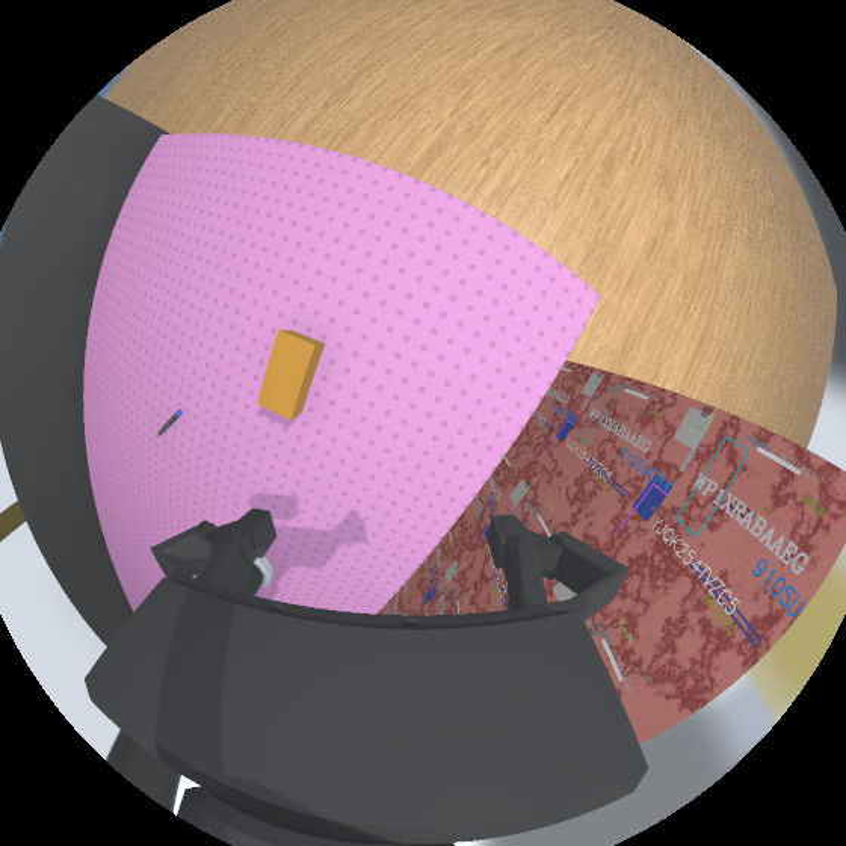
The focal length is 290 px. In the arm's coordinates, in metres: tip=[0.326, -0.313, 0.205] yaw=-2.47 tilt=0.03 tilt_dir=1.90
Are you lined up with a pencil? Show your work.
Pencil: pixel (169, 422)
Going straight down, the gripper lands at: (405, 406)
Gap right in the picture: about -0.349 m
Gap up in the picture: about -0.012 m
Picture right, in the arm's axes = (cos(yaw), sin(yaw)) = (cos(-2.47), sin(-2.47)) = (-0.783, -0.622)
Picture up, in the arm's axes = (-sin(yaw), cos(yaw)) = (0.622, -0.783)
Move = gap right * picture right + gap up * picture up = -0.349 * (-0.783, -0.622) + (-0.012) * (0.622, -0.783) = (0.266, 0.226) m
Goal = tip + move = (0.326, -0.313) + (0.266, 0.226) = (0.592, -0.087) m
Length of the move = sqrt(0.266^2 + 0.226^2) = 0.349 m
Lined up (within 0.02 m)? 0.349 >= 0.02, so no
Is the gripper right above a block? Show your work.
Block: pixel (290, 373)
Going straight down, the gripper lands at: (405, 406)
Gap right in the picture: about -0.114 m
Gap up in the picture: about 0.043 m
Picture right, in the arm's axes = (cos(yaw), sin(yaw)) = (cos(-2.47), sin(-2.47)) = (-0.783, -0.622)
Picture up, in the arm's axes = (-sin(yaw), cos(yaw)) = (0.622, -0.783)
Move = gap right * picture right + gap up * picture up = -0.114 * (-0.783, -0.622) + 0.043 * (0.622, -0.783) = (0.116, 0.037) m
Goal = tip + move = (0.326, -0.313) + (0.116, 0.037) = (0.442, -0.276) m
Length of the move = sqrt(0.116^2 + 0.037^2) = 0.122 m
Lined up (within 0.02 m)? 0.122 >= 0.02, so no
